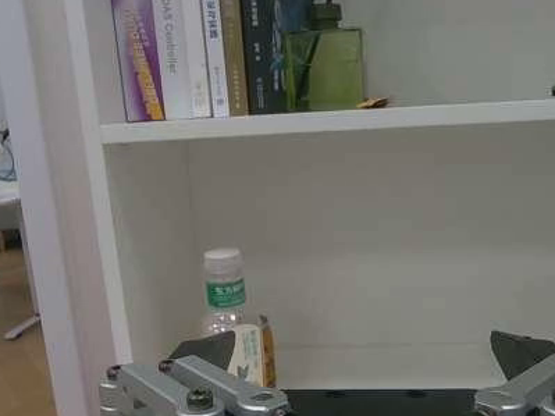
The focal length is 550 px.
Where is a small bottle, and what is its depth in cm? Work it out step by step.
Position in the image: (224, 263)
Edge pixels: (207, 291), (246, 292)
Size in pixels = √((246 − 207)² + (292 − 291)²) = 39 px
Real size ≈ 4.1 cm
Depth = focal length × real size ÷ size in pixels = 550 × 4.1 ÷ 39 = 57.8 cm
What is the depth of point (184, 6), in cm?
55.2
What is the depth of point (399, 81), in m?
0.733
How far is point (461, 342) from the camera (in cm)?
79.9
